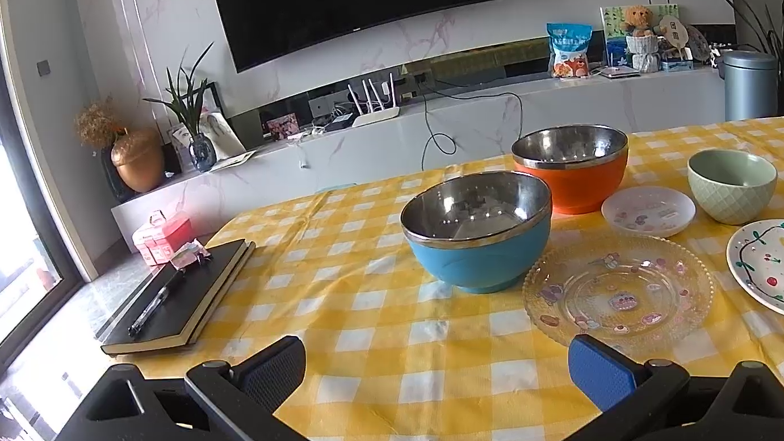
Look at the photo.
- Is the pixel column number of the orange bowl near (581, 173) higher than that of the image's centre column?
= yes
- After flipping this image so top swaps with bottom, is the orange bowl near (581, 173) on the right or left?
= right
